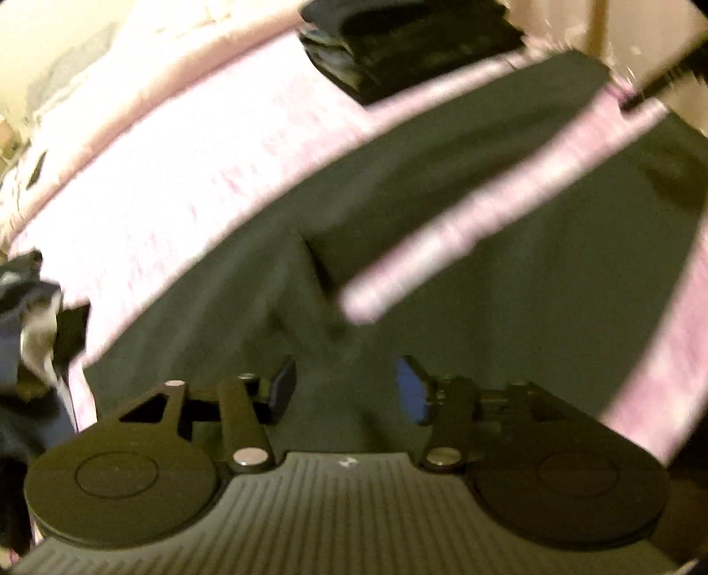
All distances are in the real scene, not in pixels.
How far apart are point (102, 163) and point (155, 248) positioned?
19.24 inches

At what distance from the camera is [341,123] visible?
417 millimetres

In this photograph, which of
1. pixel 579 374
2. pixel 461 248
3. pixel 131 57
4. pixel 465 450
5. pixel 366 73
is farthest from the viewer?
pixel 131 57

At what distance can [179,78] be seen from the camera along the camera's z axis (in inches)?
25.64

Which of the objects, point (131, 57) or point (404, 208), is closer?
point (404, 208)

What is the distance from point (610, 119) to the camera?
0.963 ft

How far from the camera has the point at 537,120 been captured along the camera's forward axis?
0.313m

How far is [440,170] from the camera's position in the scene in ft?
1.037

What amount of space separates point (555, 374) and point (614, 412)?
0.063 m

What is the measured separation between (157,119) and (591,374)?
902 millimetres

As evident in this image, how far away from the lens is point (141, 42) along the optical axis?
2.266ft

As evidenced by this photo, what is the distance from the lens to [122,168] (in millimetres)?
553

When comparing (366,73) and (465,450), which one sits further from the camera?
(366,73)

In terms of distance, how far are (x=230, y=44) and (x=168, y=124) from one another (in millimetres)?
292

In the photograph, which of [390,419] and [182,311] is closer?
[390,419]

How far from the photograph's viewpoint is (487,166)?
0.305 metres

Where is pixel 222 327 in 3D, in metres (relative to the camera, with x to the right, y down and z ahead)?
(-0.118, 0.040, 0.291)

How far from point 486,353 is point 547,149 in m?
0.251

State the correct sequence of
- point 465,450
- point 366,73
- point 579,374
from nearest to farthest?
point 465,450 → point 579,374 → point 366,73

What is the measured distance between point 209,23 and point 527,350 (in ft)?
3.431

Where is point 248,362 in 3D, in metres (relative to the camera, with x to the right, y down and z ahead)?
(-0.083, 0.064, 0.261)

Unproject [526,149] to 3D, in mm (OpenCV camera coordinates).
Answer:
(192, -146, 303)

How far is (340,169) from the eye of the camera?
0.364 metres
